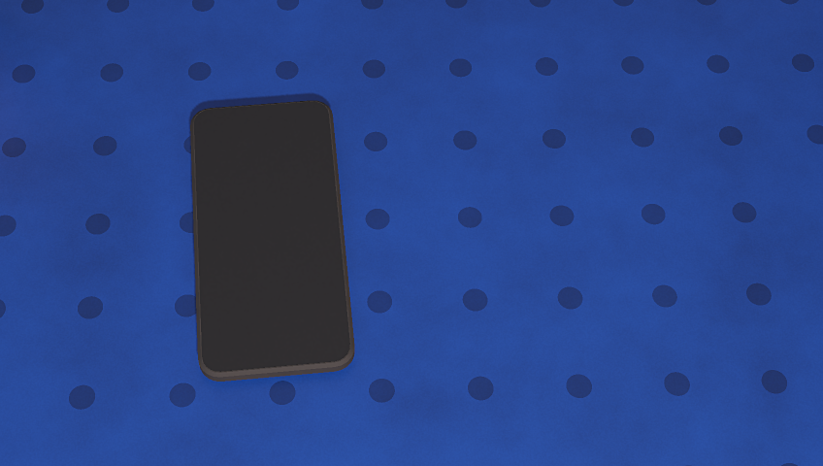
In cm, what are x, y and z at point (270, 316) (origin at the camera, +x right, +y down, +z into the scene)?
(-6.4, 3.8, 62.5)

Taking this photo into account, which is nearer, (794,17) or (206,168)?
(206,168)

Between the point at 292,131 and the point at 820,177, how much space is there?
26.2 centimetres

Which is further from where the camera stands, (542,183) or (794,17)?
(794,17)

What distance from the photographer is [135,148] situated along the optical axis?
0.678 metres

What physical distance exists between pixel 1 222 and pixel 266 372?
6.04 inches

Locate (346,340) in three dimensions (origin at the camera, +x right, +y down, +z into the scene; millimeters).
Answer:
(-29, 48, 620)

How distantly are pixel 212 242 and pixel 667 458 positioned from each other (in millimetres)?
231

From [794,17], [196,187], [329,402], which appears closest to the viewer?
[329,402]

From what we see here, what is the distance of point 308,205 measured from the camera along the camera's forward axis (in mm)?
654

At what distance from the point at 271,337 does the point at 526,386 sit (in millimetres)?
118

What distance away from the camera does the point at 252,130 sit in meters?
0.675

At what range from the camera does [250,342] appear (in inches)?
24.34

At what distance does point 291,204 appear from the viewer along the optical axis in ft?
2.147

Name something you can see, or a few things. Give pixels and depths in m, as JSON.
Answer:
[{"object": "phone", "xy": [269, 242], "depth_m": 0.644}]

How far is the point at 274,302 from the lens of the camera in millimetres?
628

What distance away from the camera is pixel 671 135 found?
2.259 ft

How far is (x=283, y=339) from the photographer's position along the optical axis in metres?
0.619
